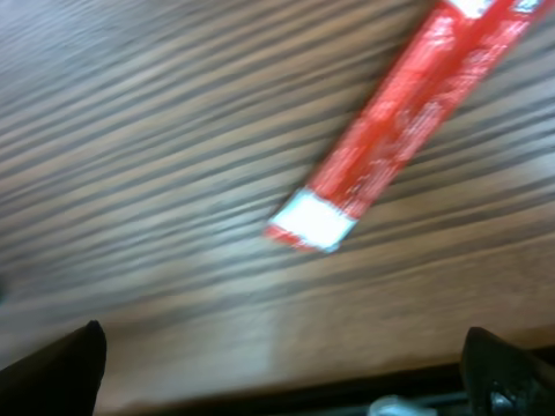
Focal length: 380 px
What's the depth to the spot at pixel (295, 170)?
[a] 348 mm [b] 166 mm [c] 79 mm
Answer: [b] 166 mm
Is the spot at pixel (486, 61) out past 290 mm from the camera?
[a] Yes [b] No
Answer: [b] No
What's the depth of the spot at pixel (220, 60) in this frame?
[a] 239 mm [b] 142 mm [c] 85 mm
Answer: [b] 142 mm
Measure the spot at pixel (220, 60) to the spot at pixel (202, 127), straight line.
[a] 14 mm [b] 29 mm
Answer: [b] 29 mm
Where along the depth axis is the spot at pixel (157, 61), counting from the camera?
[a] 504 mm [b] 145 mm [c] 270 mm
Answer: [b] 145 mm
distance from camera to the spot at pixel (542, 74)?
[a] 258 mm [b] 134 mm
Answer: [b] 134 mm
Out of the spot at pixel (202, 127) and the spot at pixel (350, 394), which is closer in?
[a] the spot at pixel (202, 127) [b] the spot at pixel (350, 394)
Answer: [a] the spot at pixel (202, 127)
